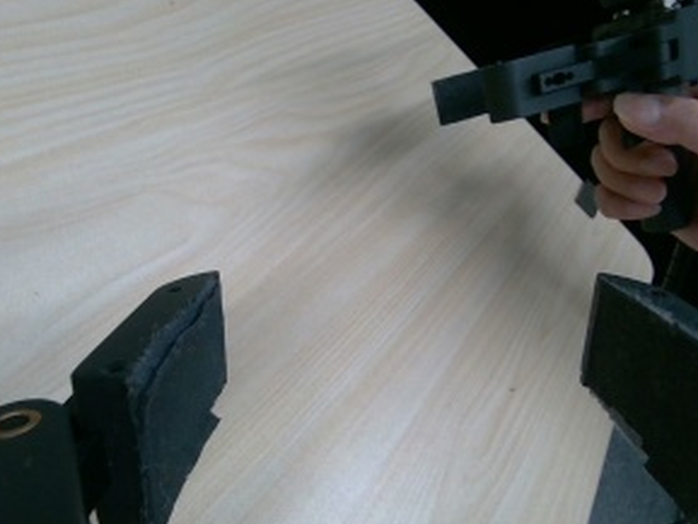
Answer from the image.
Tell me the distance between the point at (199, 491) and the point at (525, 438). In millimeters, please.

They're about 165 mm apart.

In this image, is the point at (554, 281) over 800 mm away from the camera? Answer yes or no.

no

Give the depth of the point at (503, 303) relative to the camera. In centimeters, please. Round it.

31 cm, roughly.

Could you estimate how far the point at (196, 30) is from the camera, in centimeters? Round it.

Close to 29 cm.

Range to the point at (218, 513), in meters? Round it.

Close to 0.17 m.

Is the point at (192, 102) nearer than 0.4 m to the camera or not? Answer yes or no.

yes

